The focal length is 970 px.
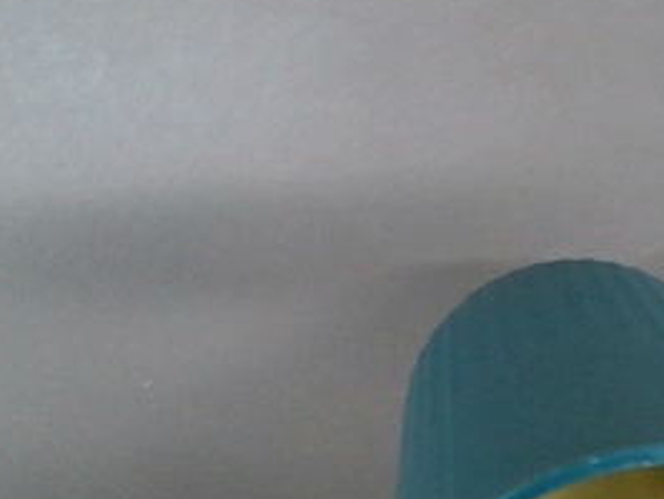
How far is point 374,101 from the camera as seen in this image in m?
0.268

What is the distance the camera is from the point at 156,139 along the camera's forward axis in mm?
290

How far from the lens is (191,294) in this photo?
294 millimetres

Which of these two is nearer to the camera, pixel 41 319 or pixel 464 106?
pixel 464 106

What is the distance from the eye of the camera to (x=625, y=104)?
0.814ft

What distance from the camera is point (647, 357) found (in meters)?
0.155

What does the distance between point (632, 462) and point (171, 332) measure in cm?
19.4

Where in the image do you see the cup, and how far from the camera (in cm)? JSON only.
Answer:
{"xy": [657, 440], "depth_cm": 12.5}

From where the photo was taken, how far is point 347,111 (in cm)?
27.1

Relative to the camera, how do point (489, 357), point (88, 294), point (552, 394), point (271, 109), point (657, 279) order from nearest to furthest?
point (552, 394) < point (489, 357) < point (657, 279) < point (271, 109) < point (88, 294)

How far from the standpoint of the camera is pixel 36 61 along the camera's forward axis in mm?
299

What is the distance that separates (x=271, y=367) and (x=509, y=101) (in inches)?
4.08

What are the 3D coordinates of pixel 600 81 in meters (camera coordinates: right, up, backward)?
(0.071, 0.044, -0.249)

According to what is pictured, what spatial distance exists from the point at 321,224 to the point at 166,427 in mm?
82

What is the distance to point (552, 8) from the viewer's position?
0.251 meters

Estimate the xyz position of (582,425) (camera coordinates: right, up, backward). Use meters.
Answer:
(0.036, -0.025, -0.134)

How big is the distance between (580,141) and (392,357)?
80 mm

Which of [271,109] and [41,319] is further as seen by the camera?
[41,319]
